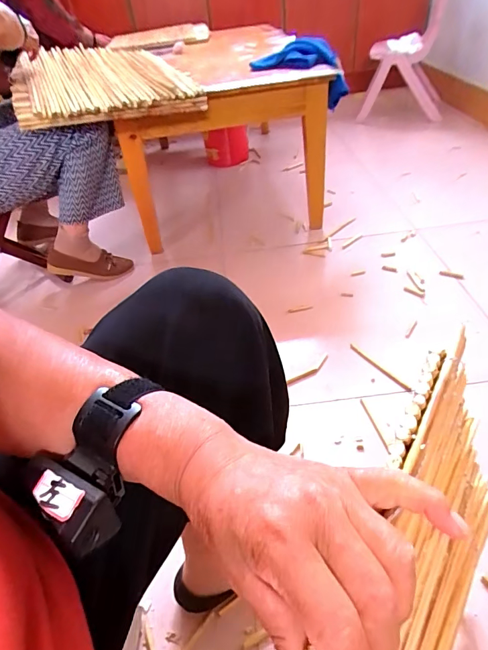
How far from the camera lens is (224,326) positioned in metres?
0.357

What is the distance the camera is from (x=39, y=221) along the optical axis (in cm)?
130.7

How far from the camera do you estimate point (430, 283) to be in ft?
3.390

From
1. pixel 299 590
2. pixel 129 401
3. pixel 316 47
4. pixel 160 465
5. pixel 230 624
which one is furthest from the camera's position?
pixel 316 47

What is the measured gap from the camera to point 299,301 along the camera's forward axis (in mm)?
1010

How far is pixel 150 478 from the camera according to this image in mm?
245

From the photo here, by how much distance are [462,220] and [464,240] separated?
0.118 m

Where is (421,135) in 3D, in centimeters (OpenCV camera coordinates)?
(74.8, -79.6, 171.5)

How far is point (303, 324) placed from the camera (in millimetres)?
972

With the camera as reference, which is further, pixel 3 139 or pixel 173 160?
pixel 173 160

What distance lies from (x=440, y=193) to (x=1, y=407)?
4.676 ft

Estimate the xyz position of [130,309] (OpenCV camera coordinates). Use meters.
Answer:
(-0.104, -0.014, 0.372)

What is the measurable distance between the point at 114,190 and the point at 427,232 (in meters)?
0.892

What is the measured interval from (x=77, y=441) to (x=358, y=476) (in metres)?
0.176

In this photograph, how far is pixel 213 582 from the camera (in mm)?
523

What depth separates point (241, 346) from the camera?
14.08 inches

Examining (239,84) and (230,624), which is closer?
(230,624)

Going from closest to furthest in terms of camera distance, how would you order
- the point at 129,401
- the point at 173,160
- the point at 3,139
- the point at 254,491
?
the point at 254,491, the point at 129,401, the point at 3,139, the point at 173,160

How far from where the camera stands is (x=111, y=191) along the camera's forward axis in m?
1.097

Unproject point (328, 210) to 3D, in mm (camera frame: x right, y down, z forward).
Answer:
(280, -378, 1347)

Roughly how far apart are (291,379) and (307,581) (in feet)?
2.220

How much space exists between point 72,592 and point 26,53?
1.246 metres

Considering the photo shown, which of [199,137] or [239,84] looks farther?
[199,137]
